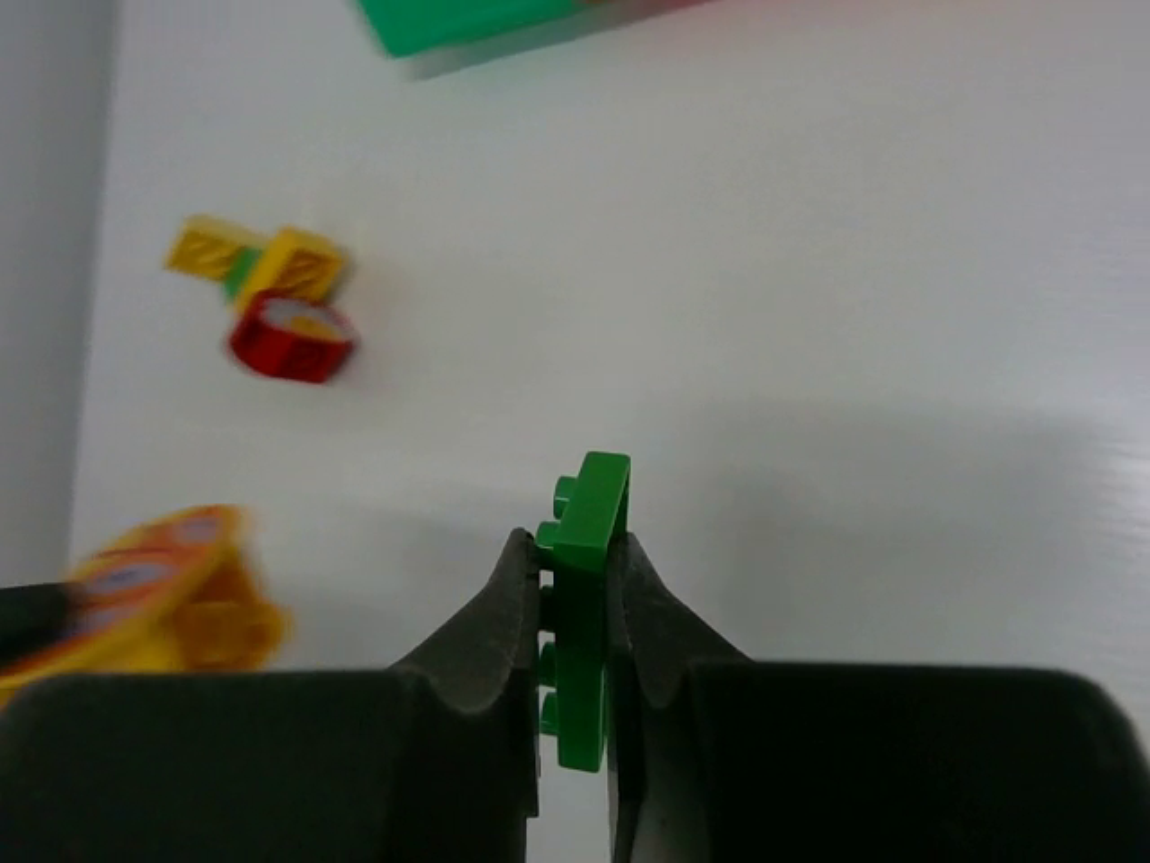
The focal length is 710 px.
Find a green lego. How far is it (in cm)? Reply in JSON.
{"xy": [572, 543], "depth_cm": 12.8}
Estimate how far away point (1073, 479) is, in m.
0.222
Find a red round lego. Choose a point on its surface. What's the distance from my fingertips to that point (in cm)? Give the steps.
Where the fingertips would meet: pixel (574, 548), depth ≈ 14.9 cm
Red round lego: pixel (290, 337), depth ≈ 37.4 cm
Ahead = object depth - fingertip depth = 37.4 - 14.9 = 22.5 cm
Right of the fingertips ≈ -15.4 cm
Down from the fingertips ≈ -7.6 cm
Distance = √(ahead² + right² + down²) = √(22.5² + (-15.4)² + (-7.6)²) = 28.3 cm
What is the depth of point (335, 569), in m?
0.414
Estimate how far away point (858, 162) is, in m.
0.264
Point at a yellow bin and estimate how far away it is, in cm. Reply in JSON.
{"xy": [169, 597], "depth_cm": 13.7}
